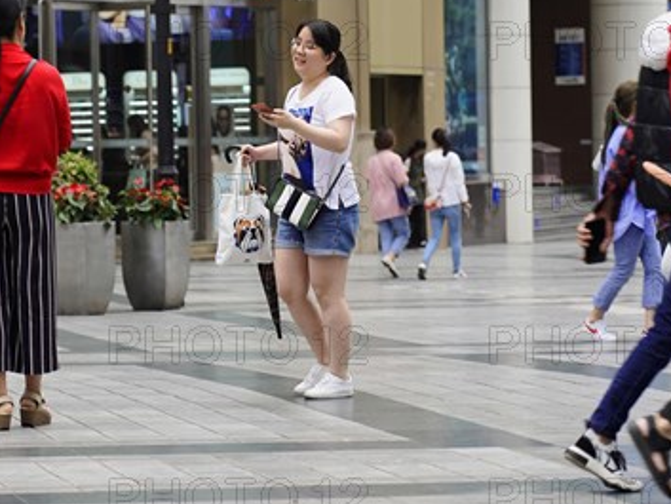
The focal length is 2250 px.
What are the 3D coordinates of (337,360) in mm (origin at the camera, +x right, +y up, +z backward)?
(9, -531, -11019)

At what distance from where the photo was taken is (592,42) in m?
43.8

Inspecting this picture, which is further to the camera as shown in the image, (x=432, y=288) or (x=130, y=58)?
(x=130, y=58)

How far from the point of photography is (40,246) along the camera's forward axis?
9580mm

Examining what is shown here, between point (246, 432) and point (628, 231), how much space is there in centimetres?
561

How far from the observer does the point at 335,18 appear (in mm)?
29886

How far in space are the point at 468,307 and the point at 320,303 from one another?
8.17m

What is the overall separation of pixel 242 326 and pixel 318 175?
5.58m

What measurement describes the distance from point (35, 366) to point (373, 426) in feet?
4.96

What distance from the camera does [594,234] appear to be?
25.6 feet

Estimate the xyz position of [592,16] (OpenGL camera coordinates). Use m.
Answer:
(4.89, 4.50, -42.93)

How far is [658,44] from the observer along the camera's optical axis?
26.4ft

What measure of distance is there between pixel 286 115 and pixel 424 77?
22151 mm

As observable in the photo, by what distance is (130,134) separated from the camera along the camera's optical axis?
91.4 feet

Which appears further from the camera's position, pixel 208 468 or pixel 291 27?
pixel 291 27

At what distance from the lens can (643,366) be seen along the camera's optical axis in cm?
776

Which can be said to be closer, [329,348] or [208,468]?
[208,468]

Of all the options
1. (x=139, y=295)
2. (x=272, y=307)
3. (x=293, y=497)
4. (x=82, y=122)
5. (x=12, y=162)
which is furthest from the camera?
(x=82, y=122)

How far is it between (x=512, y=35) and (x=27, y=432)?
26.7 m

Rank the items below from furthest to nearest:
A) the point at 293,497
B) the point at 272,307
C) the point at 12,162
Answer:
the point at 272,307
the point at 12,162
the point at 293,497

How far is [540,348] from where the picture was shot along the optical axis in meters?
14.3

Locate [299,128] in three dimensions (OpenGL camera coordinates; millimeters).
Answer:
(-169, 577, -10489)

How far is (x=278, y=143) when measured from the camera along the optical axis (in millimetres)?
11050
